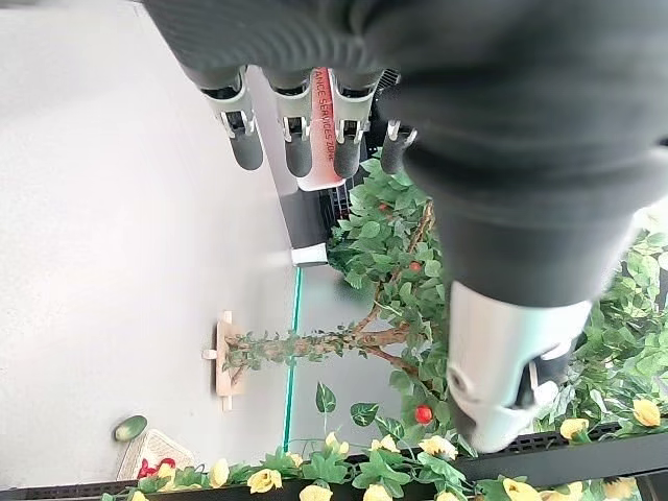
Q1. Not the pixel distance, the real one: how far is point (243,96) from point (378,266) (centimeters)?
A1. Around 102.4 cm, point to point.

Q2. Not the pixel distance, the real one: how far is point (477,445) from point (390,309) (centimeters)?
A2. Around 94.3 cm, point to point.

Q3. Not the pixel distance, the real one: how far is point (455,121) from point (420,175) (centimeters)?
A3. Around 1.4 cm, point to point.

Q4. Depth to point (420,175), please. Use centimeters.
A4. Around 6.6 cm.

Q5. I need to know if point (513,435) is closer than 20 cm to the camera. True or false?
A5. true

